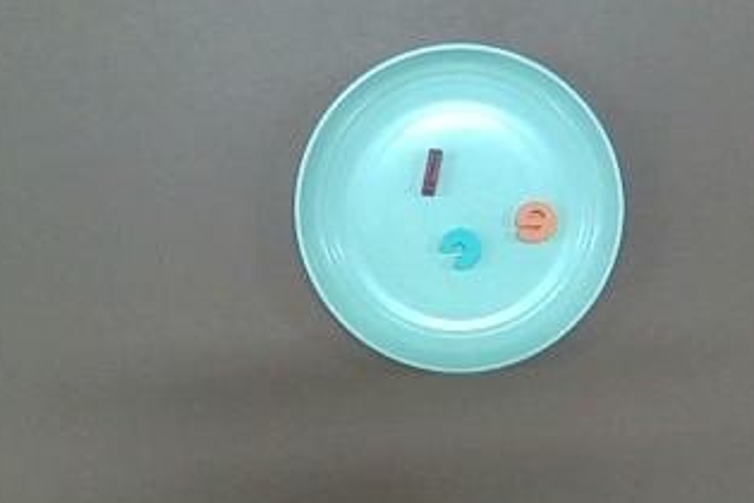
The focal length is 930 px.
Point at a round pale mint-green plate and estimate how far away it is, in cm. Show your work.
Pixel: (520, 140)
Edges: (344, 325), (574, 94)
Span in the image = √((574 − 344)² + (325 − 94)²) = 326 px
True span ≈ 19.6 cm
Depth = focal length × true span ÷ span in the image = 930 × 19.6 ÷ 326 = 55.9 cm
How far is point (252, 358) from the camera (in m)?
0.593
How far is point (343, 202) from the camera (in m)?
0.569
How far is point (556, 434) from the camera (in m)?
0.613
